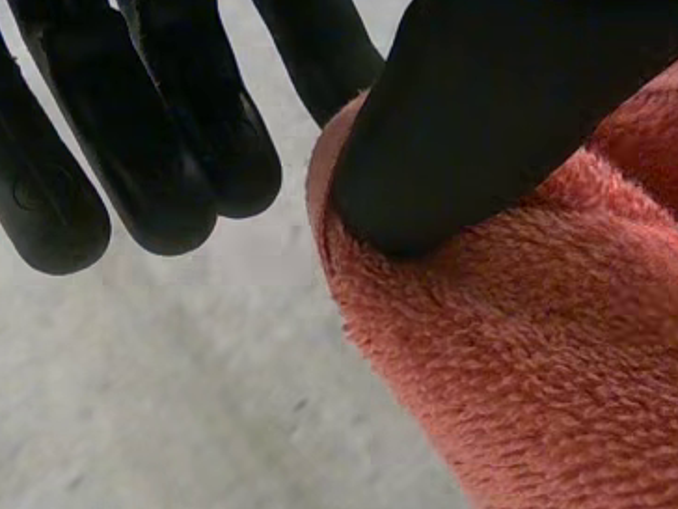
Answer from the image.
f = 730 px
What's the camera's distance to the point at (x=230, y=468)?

Approximately 65.8 cm

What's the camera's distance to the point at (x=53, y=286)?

Approximately 67.8 cm

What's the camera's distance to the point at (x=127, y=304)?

Approximately 69.1 cm

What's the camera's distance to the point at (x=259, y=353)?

Approximately 70.8 cm

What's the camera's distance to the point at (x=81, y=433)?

Approximately 63.4 cm

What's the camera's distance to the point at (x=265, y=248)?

Approximately 75.3 cm

